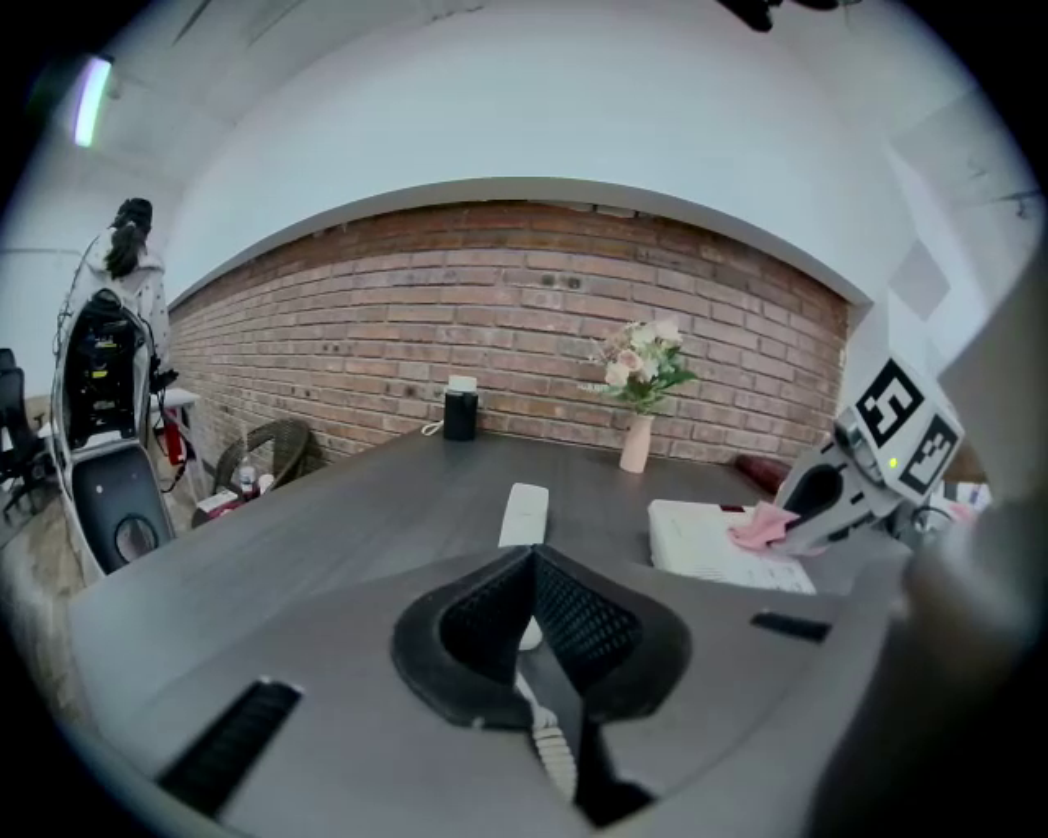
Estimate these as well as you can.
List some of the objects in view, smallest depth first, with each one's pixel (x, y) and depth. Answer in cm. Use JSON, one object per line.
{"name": "white book", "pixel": [690, 539], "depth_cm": 19.9}
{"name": "white power strip", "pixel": [524, 519], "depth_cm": 25.9}
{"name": "flower bouquet", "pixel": [642, 362], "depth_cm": 41.1}
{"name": "pink vase", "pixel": [636, 450], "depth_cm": 52.2}
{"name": "black cylindrical container", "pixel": [460, 411], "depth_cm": 57.4}

